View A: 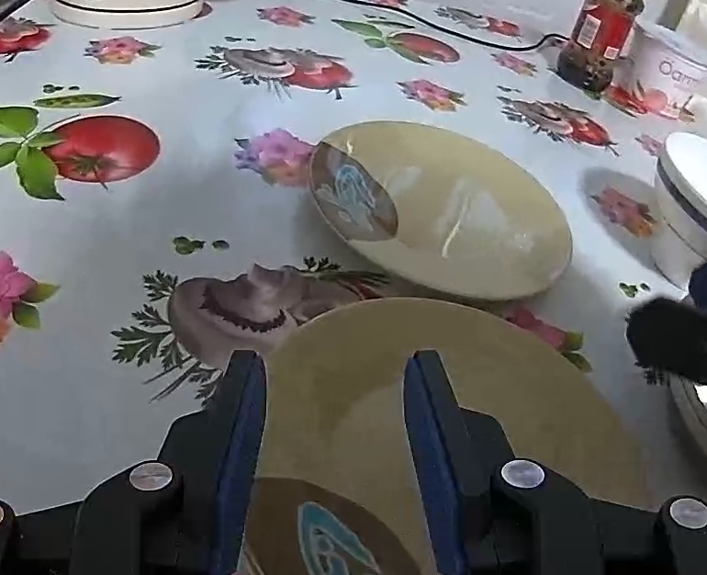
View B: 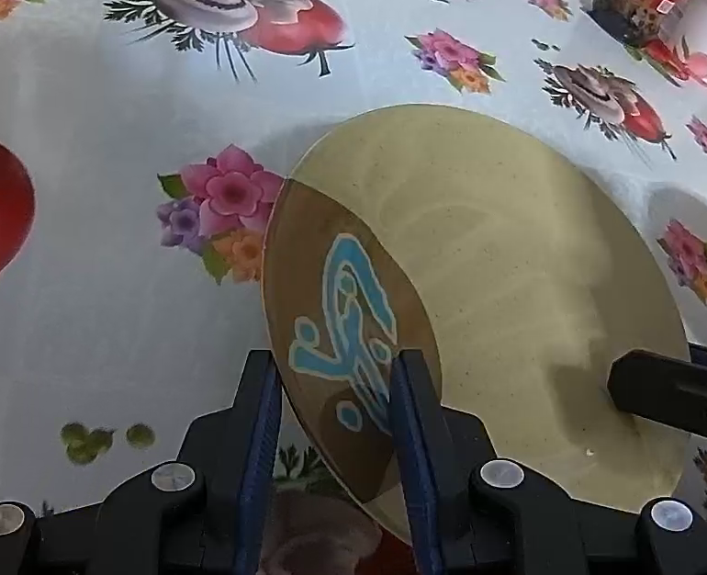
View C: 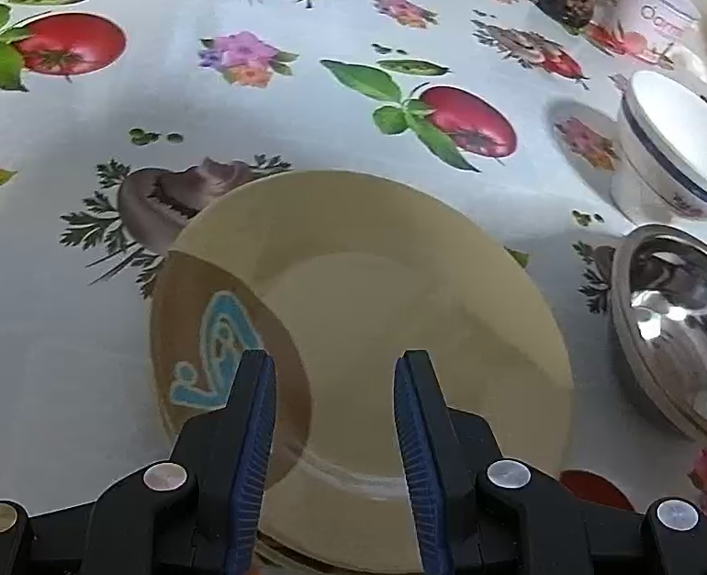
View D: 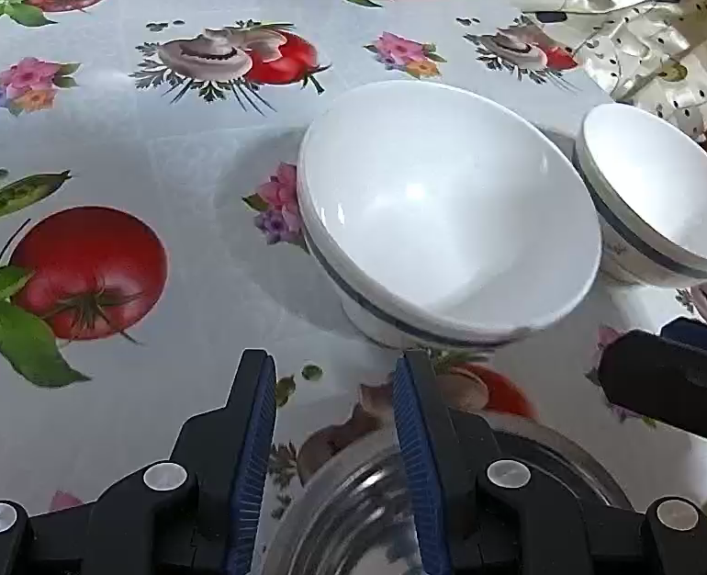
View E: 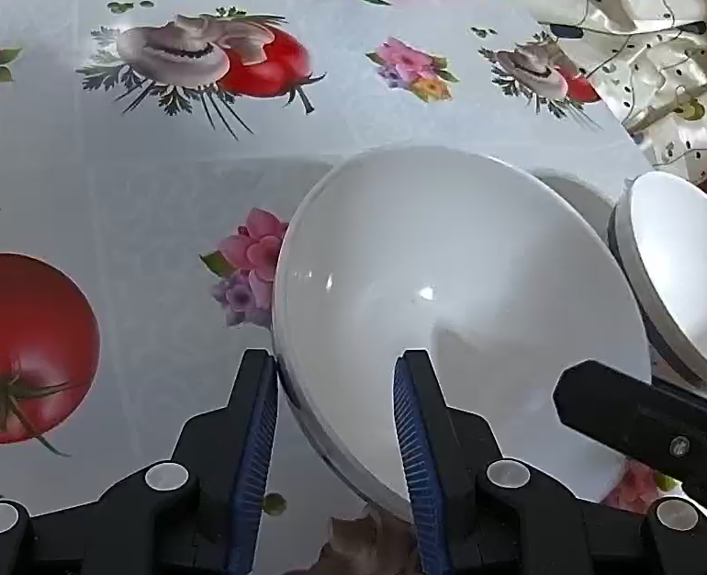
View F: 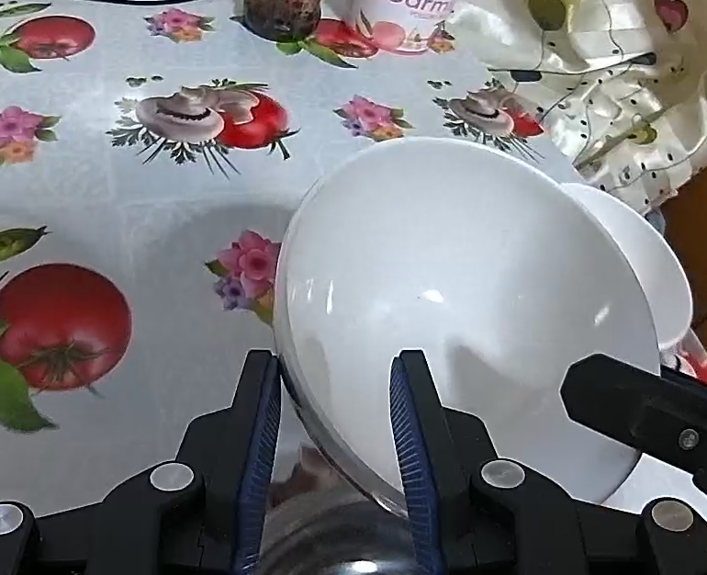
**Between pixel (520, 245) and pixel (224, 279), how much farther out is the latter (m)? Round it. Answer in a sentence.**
From the camera, pixel (224, 279) is more distant than pixel (520, 245) by 0.10 m.

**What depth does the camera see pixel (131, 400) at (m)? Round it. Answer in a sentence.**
Seen from the camera, pixel (131, 400) lies at a depth of 0.22 m.

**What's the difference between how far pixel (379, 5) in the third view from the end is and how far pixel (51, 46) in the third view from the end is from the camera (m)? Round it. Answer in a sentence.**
Along the optical axis, pixel (379, 5) in the third view from the end is offset behind pixel (51, 46) in the third view from the end by 0.12 m.

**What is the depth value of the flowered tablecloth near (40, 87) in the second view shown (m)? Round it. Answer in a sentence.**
Along the camera's viewing axis, the flowered tablecloth near (40, 87) in the second view shown is 0.19 m out.

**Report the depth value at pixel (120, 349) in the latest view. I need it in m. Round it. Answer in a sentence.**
The z-distance from the camera to pixel (120, 349) in the latest view is 0.23 m.

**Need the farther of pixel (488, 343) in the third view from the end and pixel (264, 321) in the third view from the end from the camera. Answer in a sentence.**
For pixel (488, 343) in the third view from the end versus pixel (264, 321) in the third view from the end, the deeper object is pixel (264, 321) in the third view from the end.

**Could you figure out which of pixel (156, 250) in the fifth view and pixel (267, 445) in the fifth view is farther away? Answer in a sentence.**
Looking at pixel (156, 250) in the fifth view and pixel (267, 445) in the fifth view, the one further back is pixel (156, 250) in the fifth view.

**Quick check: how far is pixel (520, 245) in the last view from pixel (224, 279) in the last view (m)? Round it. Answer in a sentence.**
Going straight from pixel (520, 245) in the last view to pixel (224, 279) in the last view covers 0.15 m.

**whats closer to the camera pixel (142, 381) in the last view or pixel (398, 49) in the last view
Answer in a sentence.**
Weighing pixel (142, 381) in the last view against pixel (398, 49) in the last view for camera distance, the nearer is pixel (142, 381) in the last view.

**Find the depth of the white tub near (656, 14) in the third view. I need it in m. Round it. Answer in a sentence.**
The white tub near (656, 14) in the third view is at a depth of 0.51 m.

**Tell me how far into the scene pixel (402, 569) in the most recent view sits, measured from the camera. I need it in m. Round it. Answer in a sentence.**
The range from the camera to pixel (402, 569) in the most recent view is 0.21 m.

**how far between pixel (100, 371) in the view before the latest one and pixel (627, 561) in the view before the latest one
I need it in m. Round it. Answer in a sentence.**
From pixel (100, 371) in the view before the latest one to pixel (627, 561) in the view before the latest one it is 0.16 m.

